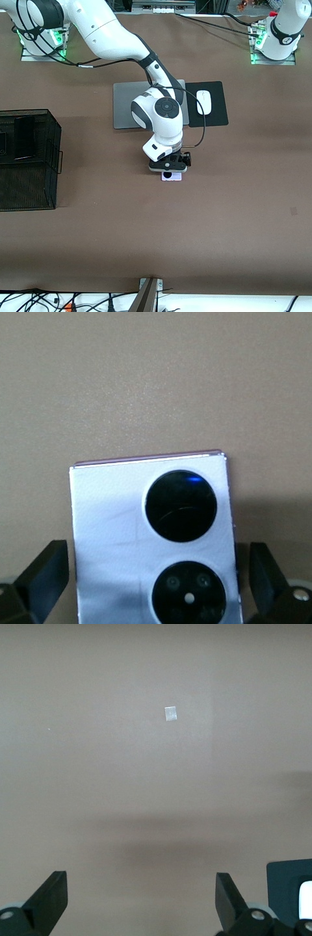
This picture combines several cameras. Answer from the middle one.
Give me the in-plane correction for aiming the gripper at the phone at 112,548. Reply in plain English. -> That's 2.0 cm to the left and 1.3 cm up.
